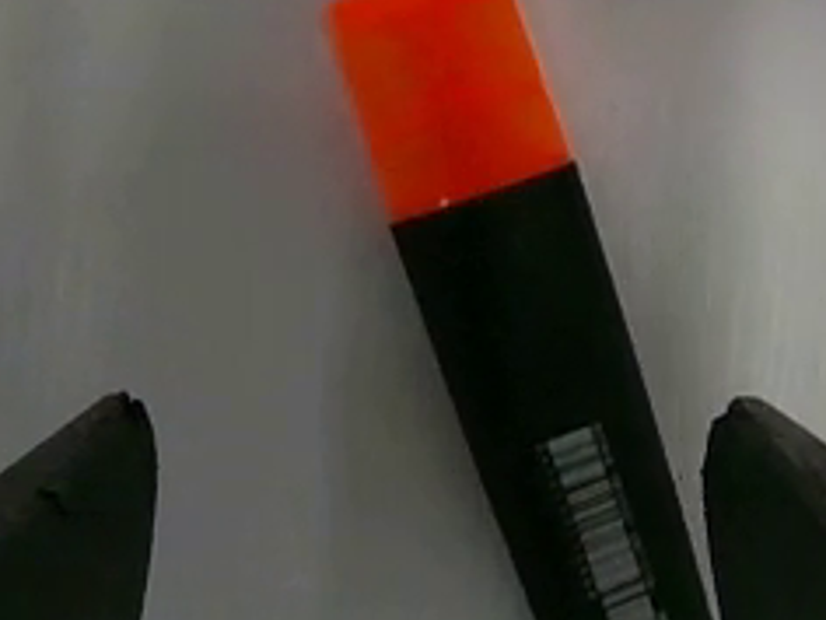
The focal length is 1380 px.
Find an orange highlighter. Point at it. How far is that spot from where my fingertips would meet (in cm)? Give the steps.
Where the fingertips would meet: at (426, 445), depth: about 14.9 cm
Orange highlighter: at (477, 173), depth: about 18.7 cm
Ahead = object depth - fingertip depth = 18.7 - 14.9 = 3.8 cm
Right of the fingertips: about 0.6 cm
Down from the fingertips: about -3.1 cm
Total distance = sqrt(ahead^2 + right^2 + down^2) = sqrt(3.8^2 + 0.6^2 + (-3.1)^2) = 4.9 cm
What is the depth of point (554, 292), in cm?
18.9
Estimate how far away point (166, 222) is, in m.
0.20
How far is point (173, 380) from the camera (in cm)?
19.8
